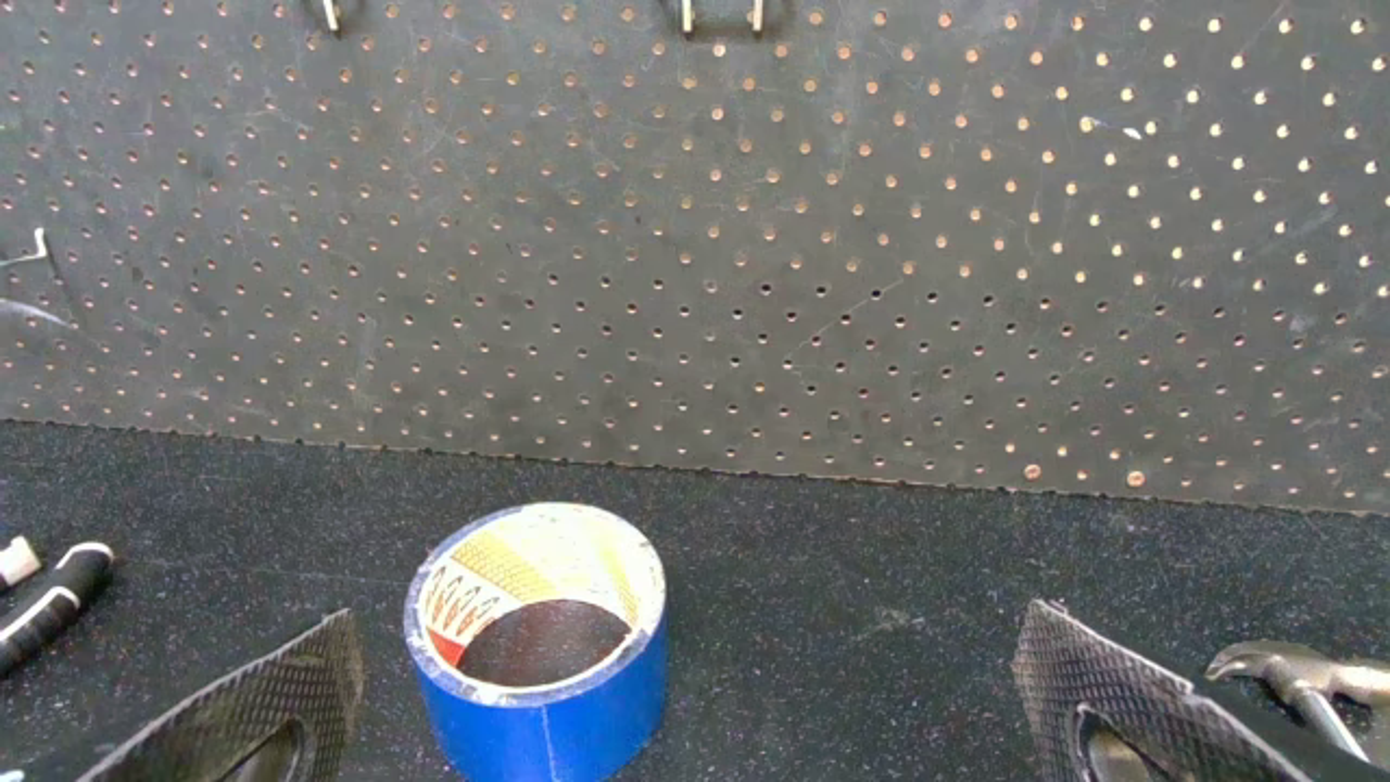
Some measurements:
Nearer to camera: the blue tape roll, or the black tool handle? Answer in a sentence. It's the blue tape roll.
